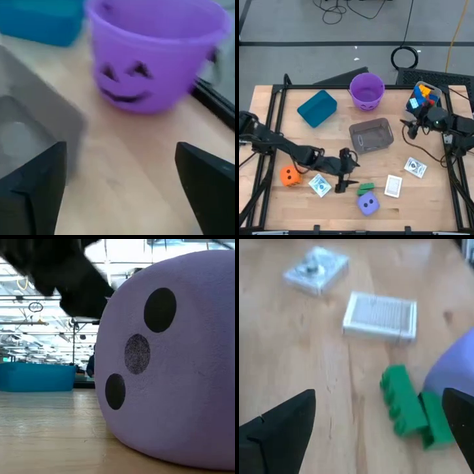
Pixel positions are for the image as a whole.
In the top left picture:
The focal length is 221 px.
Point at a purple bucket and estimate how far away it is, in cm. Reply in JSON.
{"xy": [156, 48], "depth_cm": 21.8}
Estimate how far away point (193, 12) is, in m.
0.321
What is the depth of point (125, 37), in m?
0.219
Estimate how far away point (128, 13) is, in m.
0.344
